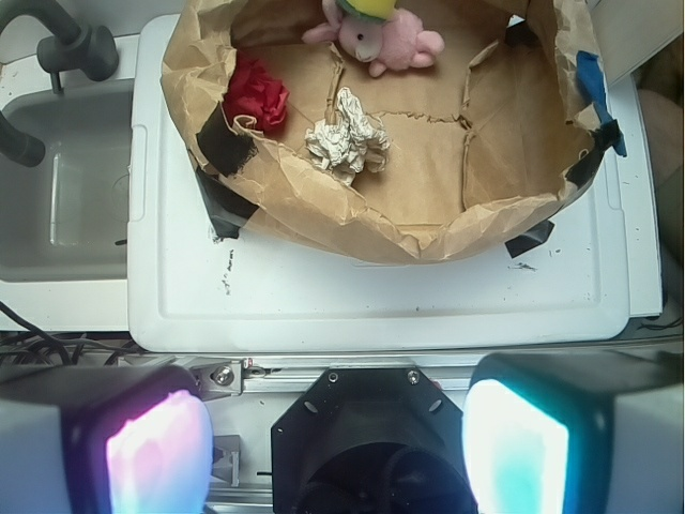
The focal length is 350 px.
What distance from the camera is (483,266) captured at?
0.277 metres

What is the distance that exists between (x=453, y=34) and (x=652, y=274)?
10.31 inches

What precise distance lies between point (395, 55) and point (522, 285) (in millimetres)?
206

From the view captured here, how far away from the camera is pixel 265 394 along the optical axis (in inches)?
11.06

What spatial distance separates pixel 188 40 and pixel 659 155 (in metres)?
0.383

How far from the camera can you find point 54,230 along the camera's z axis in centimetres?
36.7

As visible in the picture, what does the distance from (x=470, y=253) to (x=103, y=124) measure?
38.0 centimetres

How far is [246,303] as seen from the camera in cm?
28.2

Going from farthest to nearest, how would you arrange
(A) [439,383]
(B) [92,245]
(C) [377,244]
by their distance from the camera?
(B) [92,245]
(A) [439,383]
(C) [377,244]

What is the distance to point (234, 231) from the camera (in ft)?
0.920

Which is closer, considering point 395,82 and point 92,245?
point 395,82

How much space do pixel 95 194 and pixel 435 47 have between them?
1.186 ft

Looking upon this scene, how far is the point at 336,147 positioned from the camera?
0.232 metres

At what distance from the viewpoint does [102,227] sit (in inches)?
14.45

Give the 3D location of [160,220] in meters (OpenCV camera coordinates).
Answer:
(-0.137, -0.035, 0.289)

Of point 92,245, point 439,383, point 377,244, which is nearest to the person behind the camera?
point 377,244

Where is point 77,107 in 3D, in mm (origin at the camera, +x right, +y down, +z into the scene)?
(-247, -154, 331)

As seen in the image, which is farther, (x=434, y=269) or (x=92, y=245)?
(x=92, y=245)

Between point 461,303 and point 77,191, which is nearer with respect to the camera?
point 461,303

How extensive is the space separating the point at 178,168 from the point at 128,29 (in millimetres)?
157

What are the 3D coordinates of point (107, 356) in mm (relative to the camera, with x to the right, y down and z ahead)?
(-190, 82, 298)

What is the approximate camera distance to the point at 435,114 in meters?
0.280

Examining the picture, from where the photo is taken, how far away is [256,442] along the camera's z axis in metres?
0.278
